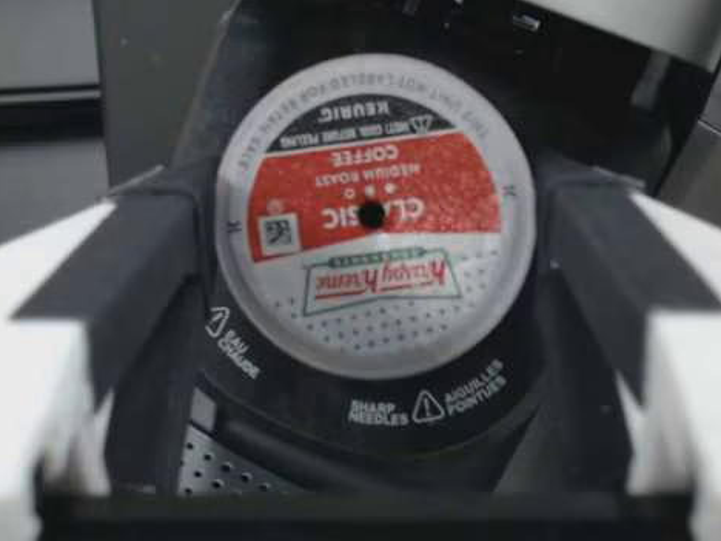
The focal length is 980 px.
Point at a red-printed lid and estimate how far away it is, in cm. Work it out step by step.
Pixel: (376, 218)
Edges: (375, 54), (375, 378)
Span in the image = 378 - 54 = 324 px
Real span: about 3.9 cm
Distance = focal length * real span / span in the image = 980 * 3.9 / 324 = 11.8 cm
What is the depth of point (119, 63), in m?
0.296
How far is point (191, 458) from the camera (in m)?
0.417
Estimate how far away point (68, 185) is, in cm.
56.1
